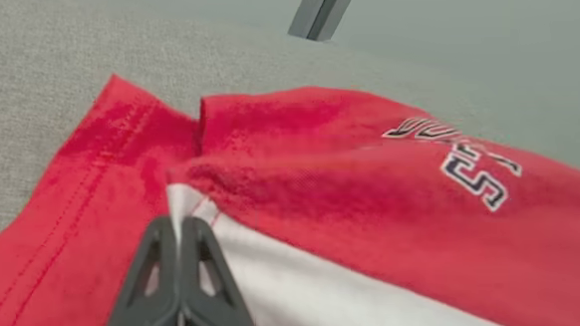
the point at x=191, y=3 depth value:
59 centimetres
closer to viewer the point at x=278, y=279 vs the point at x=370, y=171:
the point at x=278, y=279
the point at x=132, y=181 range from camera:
16 centimetres
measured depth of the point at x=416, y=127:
19 centimetres
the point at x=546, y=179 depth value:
18 centimetres
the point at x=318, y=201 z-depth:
15 centimetres
